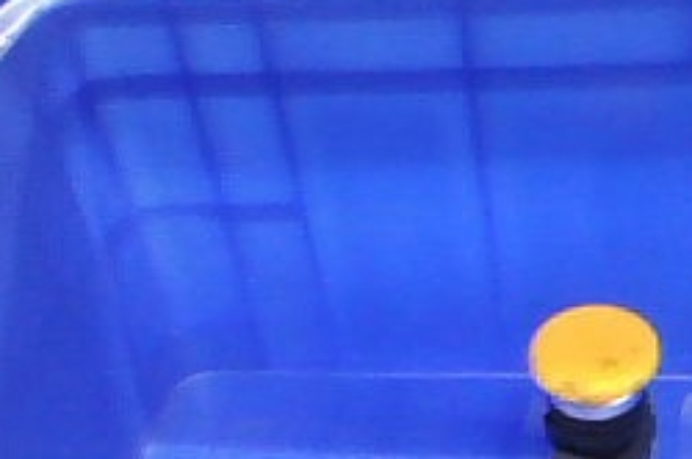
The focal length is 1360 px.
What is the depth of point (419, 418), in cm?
49.6
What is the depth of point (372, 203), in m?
0.459
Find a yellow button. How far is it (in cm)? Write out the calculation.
Position in the image: (593, 352)
Endpoints: (530, 355), (660, 355)
Apparent size = 660 − 530 = 130 px
Actual size ≈ 3.8 cm
Distance from the camera = focal length × actual size / apparent size = 1360 × 3.8 / 130 = 39.8 cm
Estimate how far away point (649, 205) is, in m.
0.442
